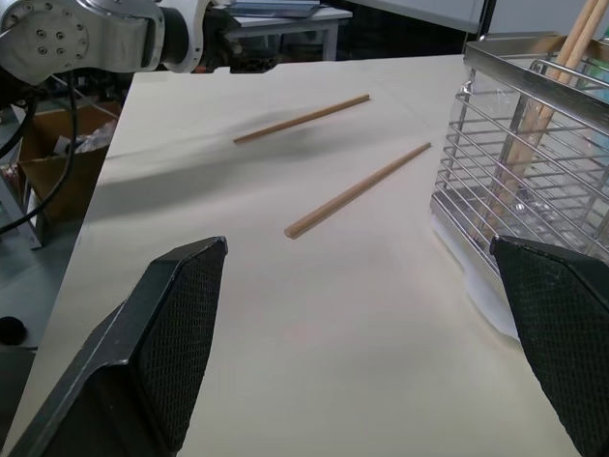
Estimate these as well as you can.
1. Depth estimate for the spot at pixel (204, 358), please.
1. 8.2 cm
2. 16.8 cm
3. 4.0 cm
1.
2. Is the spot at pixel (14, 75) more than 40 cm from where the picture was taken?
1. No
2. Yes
1.
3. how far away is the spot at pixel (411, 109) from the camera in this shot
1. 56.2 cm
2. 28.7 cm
1.
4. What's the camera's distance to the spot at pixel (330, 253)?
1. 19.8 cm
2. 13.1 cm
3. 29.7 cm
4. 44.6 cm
3.
